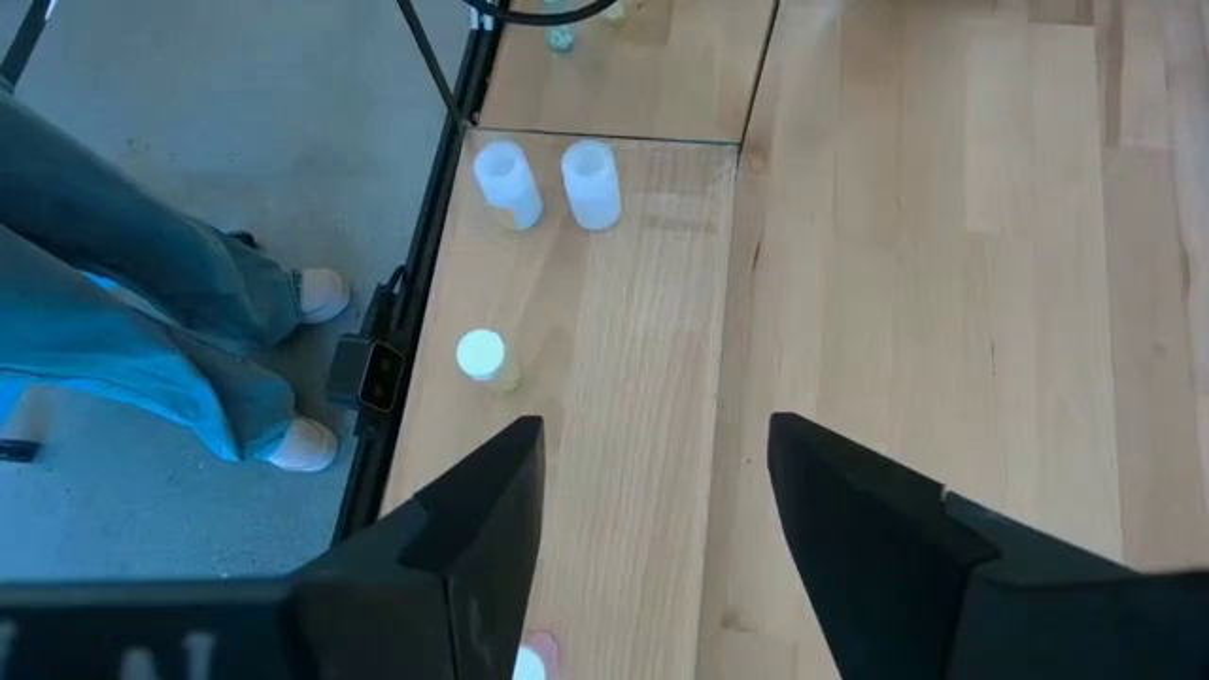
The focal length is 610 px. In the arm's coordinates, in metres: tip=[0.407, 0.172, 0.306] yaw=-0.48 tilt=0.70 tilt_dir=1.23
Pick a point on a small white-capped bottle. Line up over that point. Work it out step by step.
Small white-capped bottle: at (501, 167)
Spot straight below the gripper: (672, 513)
Gap right in the image ≈ -0.094 m
Gap up in the image ≈ 0.197 m
Image right, in the arm's axes = (cos(yaw), sin(yaw)) = (cos(-0.48), sin(-0.48)) = (0.887, -0.462)
Image up, in the arm's axes = (-sin(yaw), cos(yaw)) = (0.462, 0.887)
Move = gap right * image right + gap up * image up = -0.094 * (0.887, -0.462) + 0.197 * (0.462, 0.887) = (0.008, 0.218) m
Goal = tip + move = (0.407, 0.172) + (0.008, 0.218) = (0.415, 0.390) m
Distance to move = sqrt(0.008^2 + 0.218^2) = 0.218 m
Already lined up (within 0.02 m)? 0.218 >= 0.02, so no
